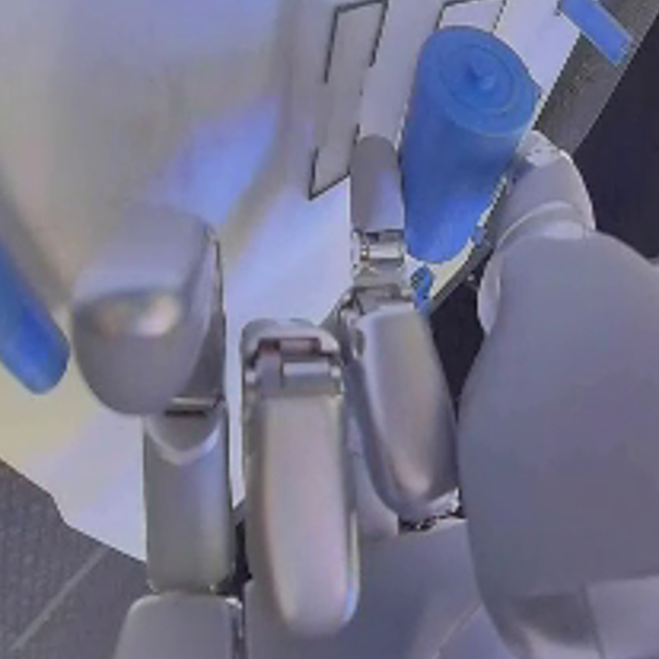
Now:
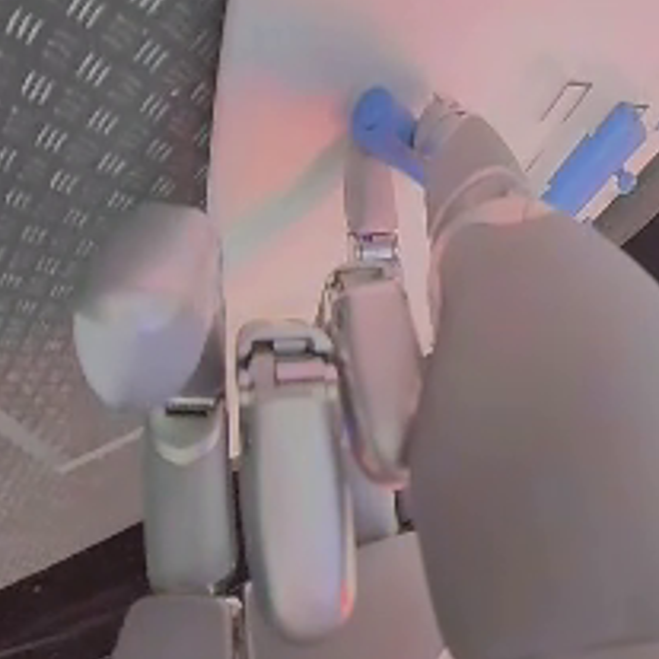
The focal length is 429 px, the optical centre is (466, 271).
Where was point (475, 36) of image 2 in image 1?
[146, 33]
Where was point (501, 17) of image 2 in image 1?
out of view
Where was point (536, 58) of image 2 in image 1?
[288, 3]
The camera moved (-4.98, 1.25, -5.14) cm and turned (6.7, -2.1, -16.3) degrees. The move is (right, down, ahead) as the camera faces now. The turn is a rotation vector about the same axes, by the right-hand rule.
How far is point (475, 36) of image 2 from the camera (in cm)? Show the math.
Match in image 1: (146, 33)
Lens distortion: too large to triangulate
Depth by eye ≈ 12.2 cm
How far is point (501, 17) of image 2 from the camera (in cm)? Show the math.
Match in image 1: out of view, so can't triangulate
Depth by eye ≈ 12.2 cm
